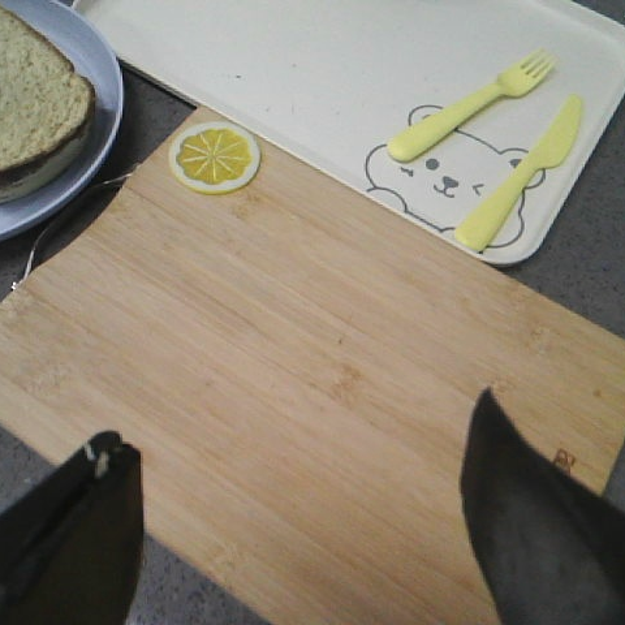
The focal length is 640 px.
[request] The slice at (215, 155) — how wide is it in reality? A rough figure will do.
[reply] About 6 centimeters across.
[request] What's the range from the camera to the slice at (215, 155)? A rough figure will do.
[reply] That's 42 centimeters.
